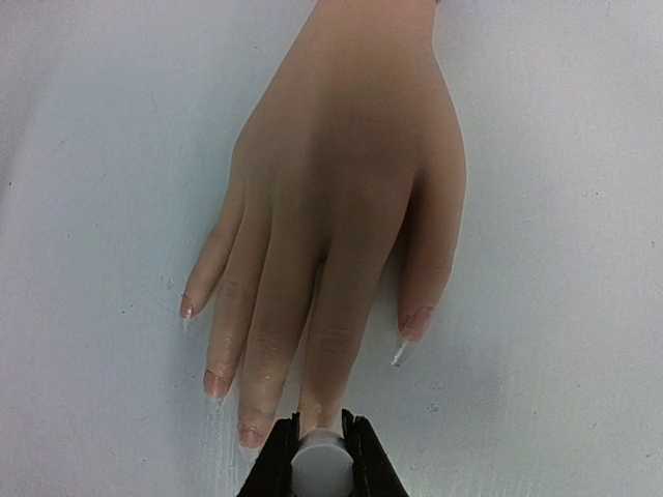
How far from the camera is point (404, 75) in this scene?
11.3 centimetres

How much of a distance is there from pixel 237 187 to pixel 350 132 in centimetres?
4.7

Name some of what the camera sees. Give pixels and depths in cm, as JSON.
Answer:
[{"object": "white round brush cap", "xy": [319, 465], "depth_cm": 7.2}]

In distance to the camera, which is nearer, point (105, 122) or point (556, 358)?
point (556, 358)

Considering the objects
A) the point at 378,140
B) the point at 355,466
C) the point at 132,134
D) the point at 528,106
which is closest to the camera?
the point at 355,466

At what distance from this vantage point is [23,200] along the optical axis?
179mm

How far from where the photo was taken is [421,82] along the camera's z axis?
0.113 meters

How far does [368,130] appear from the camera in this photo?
11.0 cm

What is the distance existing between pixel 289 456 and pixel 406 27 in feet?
0.475

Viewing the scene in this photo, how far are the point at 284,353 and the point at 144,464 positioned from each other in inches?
4.08

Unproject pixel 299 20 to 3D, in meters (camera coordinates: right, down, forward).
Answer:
(-0.013, -0.121, 0.162)

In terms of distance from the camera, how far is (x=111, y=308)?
152 mm

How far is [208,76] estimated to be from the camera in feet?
0.541

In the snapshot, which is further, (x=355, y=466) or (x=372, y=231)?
(x=372, y=231)

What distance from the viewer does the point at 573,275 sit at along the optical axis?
0.121 m

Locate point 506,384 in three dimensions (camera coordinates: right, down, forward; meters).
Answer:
(0.070, 0.052, 0.119)

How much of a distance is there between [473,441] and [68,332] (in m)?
0.201

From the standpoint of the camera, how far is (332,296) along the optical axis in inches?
4.41
